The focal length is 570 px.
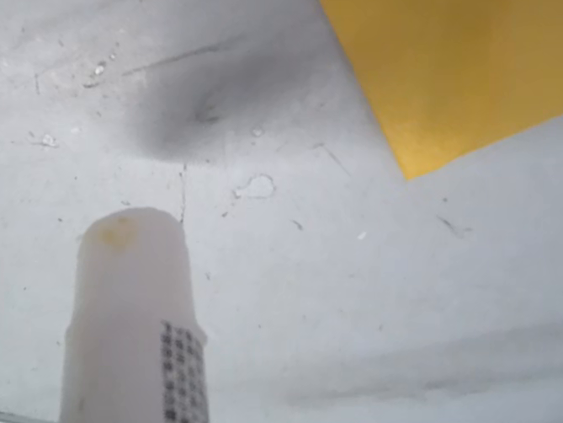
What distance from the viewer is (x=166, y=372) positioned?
0.086 meters

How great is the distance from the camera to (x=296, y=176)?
14.5 cm

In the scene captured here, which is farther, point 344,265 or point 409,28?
point 344,265

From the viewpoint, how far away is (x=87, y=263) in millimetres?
98

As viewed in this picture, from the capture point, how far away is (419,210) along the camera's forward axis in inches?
5.98

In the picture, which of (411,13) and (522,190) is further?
(522,190)

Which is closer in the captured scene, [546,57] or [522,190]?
[546,57]

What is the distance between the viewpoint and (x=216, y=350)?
18.1cm

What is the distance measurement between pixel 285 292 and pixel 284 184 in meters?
0.034

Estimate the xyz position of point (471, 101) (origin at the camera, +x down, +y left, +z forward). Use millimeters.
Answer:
(-22, -38, 133)

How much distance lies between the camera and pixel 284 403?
0.638 feet

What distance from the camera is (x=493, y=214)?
0.153m

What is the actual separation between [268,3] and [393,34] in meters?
0.026

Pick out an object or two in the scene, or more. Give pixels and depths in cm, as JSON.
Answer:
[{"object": "glue stick", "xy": [130, 347], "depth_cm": 8.6}]

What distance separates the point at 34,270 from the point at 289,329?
0.078m

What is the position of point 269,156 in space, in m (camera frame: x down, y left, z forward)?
(-0.013, 0.004, 0.142)

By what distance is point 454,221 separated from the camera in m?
0.154
